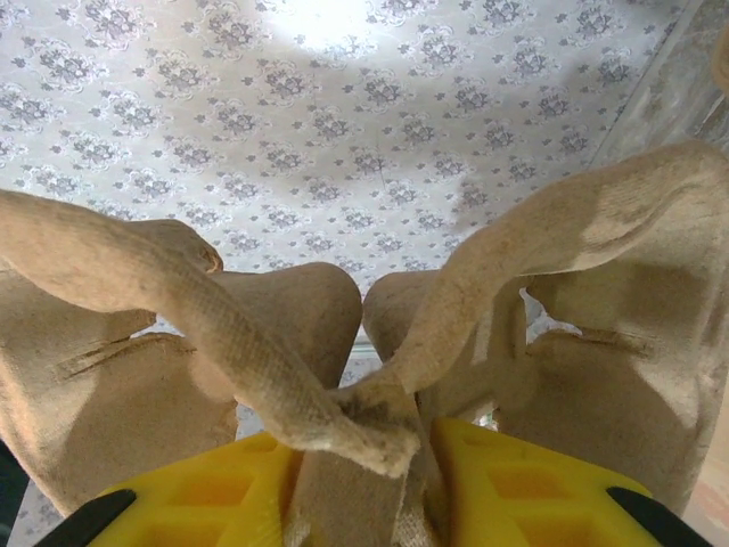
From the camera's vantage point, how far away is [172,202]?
27.28 inches

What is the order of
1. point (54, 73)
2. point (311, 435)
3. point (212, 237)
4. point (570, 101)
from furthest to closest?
point (212, 237)
point (570, 101)
point (54, 73)
point (311, 435)

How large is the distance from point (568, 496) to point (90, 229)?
0.266 ft

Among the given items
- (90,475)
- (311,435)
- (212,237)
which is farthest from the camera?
(212,237)

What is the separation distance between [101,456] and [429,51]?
58.4 cm

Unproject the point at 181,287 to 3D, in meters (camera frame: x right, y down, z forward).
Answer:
(-0.027, 0.002, 0.066)

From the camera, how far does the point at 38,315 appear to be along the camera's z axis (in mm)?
97

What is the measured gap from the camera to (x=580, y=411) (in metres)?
0.123

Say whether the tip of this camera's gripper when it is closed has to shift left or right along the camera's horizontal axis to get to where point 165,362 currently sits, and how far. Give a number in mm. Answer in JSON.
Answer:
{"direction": "left", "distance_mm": 57}

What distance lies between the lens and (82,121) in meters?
0.580

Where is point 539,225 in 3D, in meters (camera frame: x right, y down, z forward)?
(0.030, -0.009, 0.078)

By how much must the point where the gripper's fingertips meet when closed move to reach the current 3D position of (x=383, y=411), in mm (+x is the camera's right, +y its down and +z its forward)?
(2, -13, -20)

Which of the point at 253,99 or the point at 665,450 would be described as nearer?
the point at 665,450

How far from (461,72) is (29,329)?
61.0cm

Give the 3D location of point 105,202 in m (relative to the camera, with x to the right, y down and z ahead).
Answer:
(-0.400, -0.110, 0.677)

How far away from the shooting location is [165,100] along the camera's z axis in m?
0.573

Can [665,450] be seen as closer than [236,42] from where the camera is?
Yes

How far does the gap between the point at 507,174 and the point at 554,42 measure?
0.691ft

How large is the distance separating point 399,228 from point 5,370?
72.4cm

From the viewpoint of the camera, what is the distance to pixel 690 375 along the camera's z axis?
0.370 feet

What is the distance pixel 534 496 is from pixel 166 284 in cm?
6.5

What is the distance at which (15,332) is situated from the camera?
3.77 inches

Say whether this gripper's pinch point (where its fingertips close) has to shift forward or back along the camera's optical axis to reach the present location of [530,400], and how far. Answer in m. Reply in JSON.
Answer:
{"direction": "forward", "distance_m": 0.033}

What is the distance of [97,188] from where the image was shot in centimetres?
65.7

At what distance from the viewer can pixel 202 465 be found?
0.236 feet

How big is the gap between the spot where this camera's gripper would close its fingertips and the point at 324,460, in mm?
24

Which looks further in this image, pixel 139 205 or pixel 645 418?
pixel 139 205
